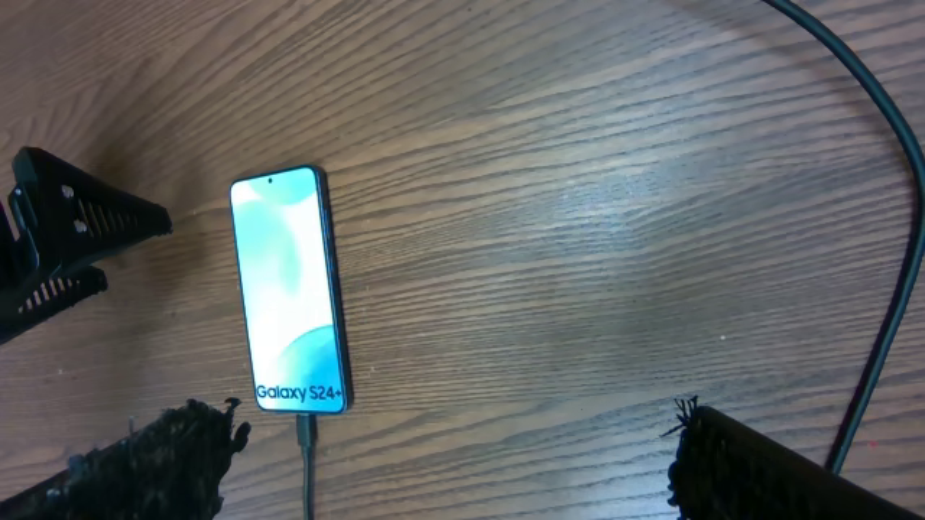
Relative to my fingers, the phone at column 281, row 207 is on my left.
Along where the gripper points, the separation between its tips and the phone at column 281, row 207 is 21.2 cm.
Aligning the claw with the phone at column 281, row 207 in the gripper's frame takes 11.4 cm left and 2.3 cm down.
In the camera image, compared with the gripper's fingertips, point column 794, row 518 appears lower.
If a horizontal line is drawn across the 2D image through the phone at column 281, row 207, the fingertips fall below it.
